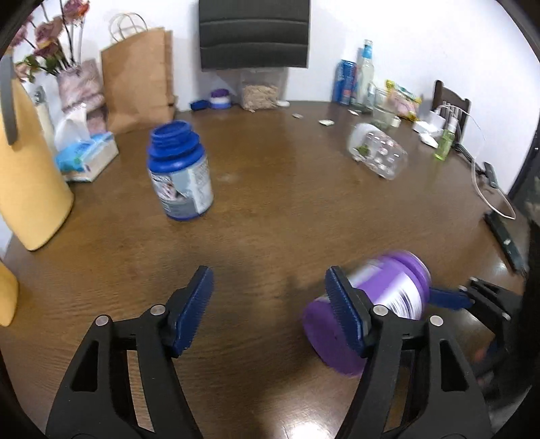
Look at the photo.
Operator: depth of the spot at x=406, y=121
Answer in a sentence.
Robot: From where the picture was taken, the spot at x=406, y=121 is about 0.610 m away.
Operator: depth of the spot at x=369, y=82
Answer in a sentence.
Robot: From where the picture was taken, the spot at x=369, y=82 is about 0.548 m away.
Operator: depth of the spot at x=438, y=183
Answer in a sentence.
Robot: From where the picture was taken, the spot at x=438, y=183 is about 0.318 m away.
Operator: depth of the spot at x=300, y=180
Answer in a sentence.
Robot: From where the picture was taken, the spot at x=300, y=180 is about 0.282 m away.
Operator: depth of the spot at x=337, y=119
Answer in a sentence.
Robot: From where the picture was taken, the spot at x=337, y=119 is about 0.487 m away.
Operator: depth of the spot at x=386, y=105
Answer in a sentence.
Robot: From where the picture was taken, the spot at x=386, y=105 is about 0.457 m away.
